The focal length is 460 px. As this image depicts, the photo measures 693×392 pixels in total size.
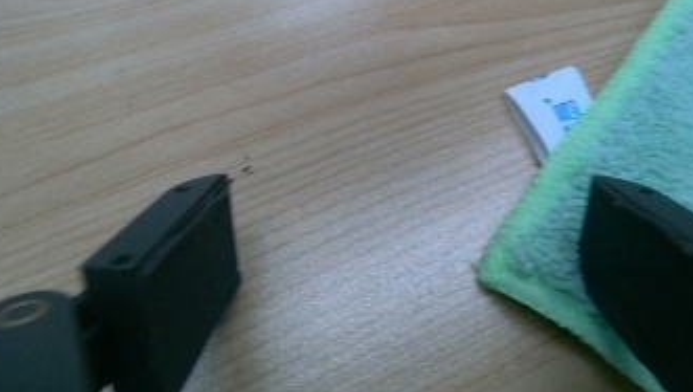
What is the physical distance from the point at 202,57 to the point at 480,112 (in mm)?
80

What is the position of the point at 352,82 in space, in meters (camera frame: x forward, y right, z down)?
(0.128, 0.002, -0.031)

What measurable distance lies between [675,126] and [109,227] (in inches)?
5.65

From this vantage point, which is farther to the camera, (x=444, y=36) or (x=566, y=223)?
(x=444, y=36)

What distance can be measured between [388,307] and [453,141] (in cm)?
4.7

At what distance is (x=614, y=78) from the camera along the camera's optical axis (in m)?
0.121

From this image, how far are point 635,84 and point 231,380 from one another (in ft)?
0.413

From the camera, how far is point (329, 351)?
0.313ft

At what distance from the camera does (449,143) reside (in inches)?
4.62

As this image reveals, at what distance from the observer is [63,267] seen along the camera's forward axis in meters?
0.107

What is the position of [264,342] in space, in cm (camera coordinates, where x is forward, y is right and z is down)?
(9.7, -1.7, 3.1)

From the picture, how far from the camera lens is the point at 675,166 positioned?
3.75 inches

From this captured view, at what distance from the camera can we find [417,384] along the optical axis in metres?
0.091

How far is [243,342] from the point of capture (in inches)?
3.82

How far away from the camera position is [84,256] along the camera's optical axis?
10.8 centimetres

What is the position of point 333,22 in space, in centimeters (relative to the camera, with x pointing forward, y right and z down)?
(13.9, -0.4, -5.2)

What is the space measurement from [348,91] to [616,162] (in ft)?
0.228

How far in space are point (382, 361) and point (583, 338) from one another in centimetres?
4.3

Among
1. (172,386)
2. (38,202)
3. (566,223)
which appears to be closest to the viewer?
(172,386)

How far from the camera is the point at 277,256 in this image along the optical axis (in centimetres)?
10.5

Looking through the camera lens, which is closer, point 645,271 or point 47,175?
point 645,271

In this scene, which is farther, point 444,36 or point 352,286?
point 444,36

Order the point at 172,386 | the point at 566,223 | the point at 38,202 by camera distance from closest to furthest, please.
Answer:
the point at 172,386, the point at 566,223, the point at 38,202
